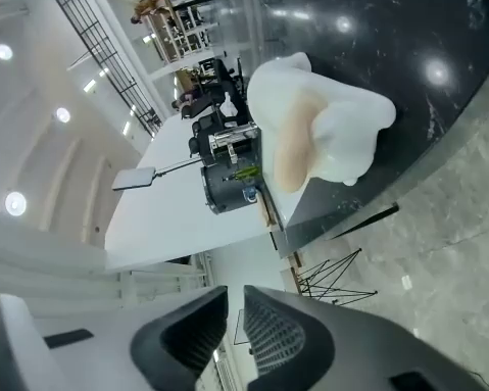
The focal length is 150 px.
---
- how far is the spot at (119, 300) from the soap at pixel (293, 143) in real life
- 105.5 inches
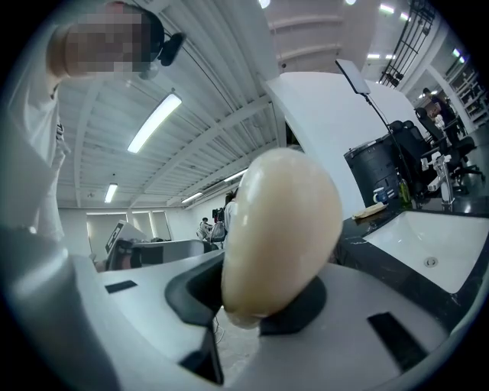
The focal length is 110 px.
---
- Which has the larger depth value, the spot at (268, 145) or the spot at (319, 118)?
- The spot at (268, 145)
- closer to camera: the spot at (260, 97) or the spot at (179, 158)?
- The spot at (260, 97)
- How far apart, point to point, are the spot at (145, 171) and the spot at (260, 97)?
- 128.5 inches
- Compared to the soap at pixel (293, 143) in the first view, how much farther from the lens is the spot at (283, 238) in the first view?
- 20.8 inches
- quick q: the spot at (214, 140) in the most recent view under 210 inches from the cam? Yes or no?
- Yes
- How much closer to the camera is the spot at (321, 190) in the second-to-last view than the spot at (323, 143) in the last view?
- 30.4 inches
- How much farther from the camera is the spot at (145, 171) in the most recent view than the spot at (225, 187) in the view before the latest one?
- 31.0 inches
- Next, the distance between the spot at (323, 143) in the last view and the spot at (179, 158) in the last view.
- 109.4 inches
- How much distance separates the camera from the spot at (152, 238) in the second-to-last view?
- 55.0 inches
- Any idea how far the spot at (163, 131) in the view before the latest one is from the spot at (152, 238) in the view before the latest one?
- 146.1 inches
